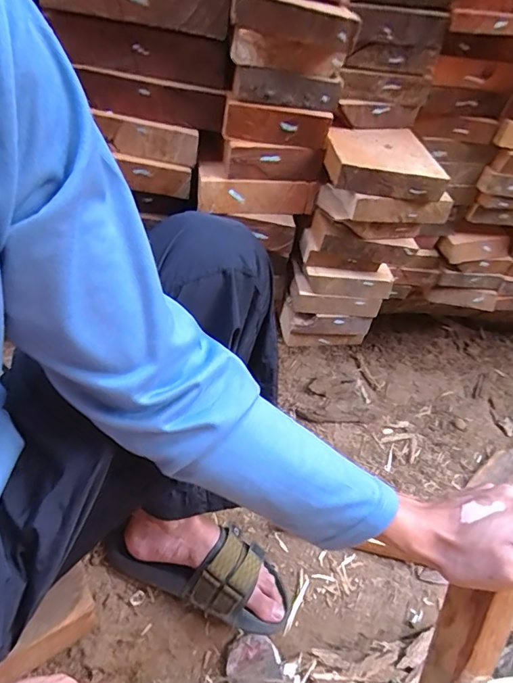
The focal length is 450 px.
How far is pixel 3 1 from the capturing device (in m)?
0.199

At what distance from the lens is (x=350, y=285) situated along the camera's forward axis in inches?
24.05

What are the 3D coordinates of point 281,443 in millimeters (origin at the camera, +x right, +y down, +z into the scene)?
(20, 81, 360)

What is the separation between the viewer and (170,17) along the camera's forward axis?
44.8 centimetres

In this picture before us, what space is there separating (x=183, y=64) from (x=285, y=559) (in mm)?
673

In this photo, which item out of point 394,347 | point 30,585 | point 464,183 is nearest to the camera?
point 30,585

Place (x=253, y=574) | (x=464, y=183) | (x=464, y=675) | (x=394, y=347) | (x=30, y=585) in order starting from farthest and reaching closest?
(x=394, y=347), (x=464, y=183), (x=253, y=574), (x=464, y=675), (x=30, y=585)

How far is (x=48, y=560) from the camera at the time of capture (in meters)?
0.370

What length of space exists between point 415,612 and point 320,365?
44.8cm

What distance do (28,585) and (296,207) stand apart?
0.494 meters

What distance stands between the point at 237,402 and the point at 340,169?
0.299m

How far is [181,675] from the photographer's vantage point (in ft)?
2.026

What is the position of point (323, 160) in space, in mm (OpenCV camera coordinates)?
(81, -221, 555)

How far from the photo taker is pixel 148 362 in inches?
12.09

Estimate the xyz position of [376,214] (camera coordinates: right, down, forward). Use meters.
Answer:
(0.139, -0.147, 0.528)

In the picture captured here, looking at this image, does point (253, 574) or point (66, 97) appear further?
point (253, 574)

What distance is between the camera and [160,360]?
0.311 meters

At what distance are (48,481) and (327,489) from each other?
22.4 centimetres

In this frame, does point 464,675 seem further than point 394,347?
No

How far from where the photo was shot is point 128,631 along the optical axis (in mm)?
605

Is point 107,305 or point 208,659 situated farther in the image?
point 208,659

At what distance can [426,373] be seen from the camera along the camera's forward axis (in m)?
0.987

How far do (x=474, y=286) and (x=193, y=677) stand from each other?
0.741 m
